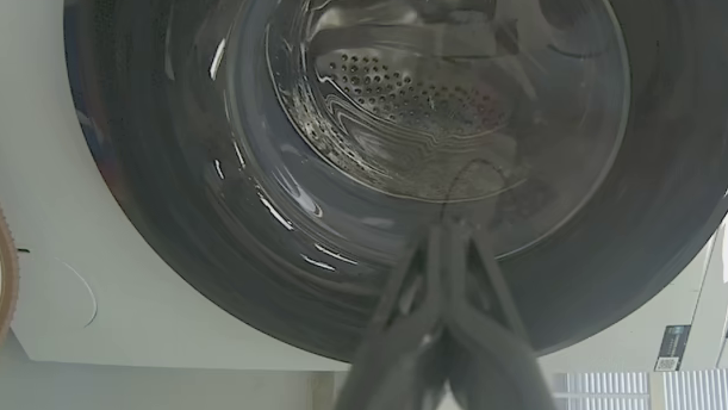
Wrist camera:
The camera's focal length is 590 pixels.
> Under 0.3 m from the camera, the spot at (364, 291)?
no
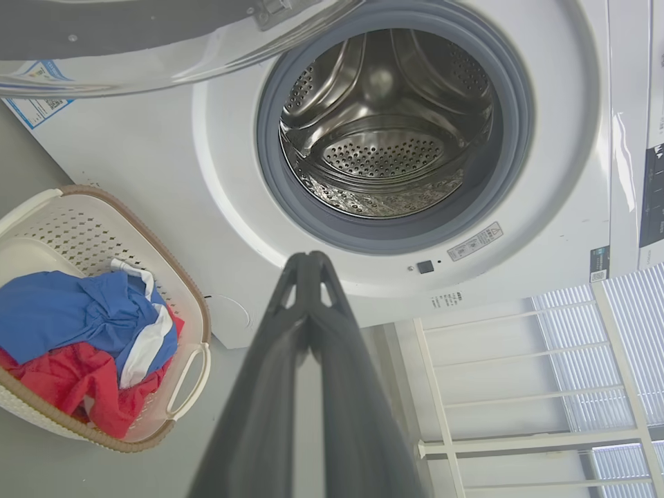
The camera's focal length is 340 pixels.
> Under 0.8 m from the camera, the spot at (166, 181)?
yes
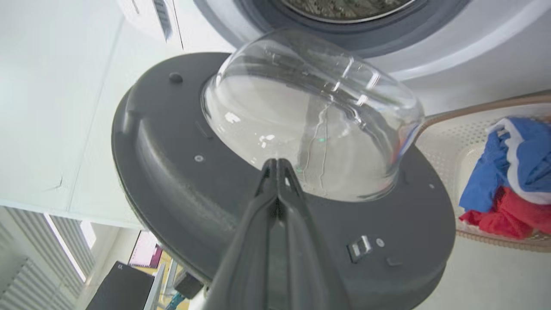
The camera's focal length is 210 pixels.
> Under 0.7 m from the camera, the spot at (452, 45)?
yes
